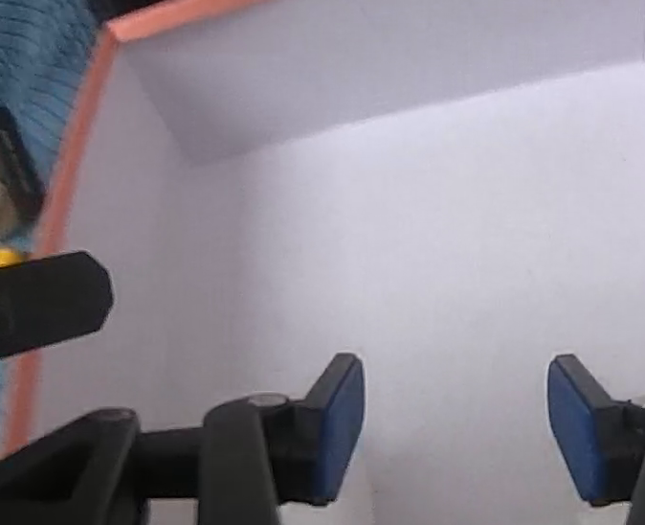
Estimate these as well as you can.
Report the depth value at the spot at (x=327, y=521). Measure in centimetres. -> around 30.1 centimetres
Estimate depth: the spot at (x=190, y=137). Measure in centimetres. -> around 43.4 centimetres
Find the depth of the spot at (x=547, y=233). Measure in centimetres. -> around 34.7 centimetres
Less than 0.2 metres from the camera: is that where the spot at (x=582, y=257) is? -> no
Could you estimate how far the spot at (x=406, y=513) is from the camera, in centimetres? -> around 29.3 centimetres
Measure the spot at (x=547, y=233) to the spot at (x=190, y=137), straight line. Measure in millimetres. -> around 228 millimetres
